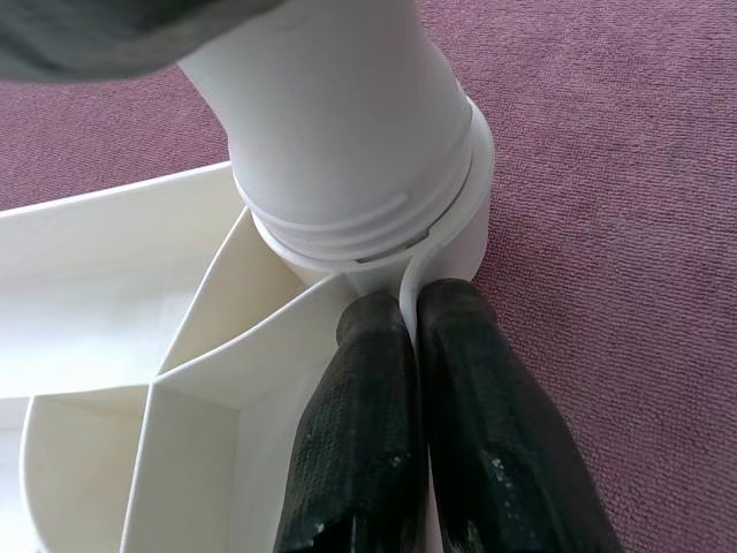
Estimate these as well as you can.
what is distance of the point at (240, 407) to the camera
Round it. 13 cm
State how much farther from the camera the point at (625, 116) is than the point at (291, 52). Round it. 9 cm
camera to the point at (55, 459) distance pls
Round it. 13 cm
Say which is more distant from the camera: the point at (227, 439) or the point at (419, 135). The point at (227, 439)
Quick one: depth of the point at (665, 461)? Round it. 11 cm
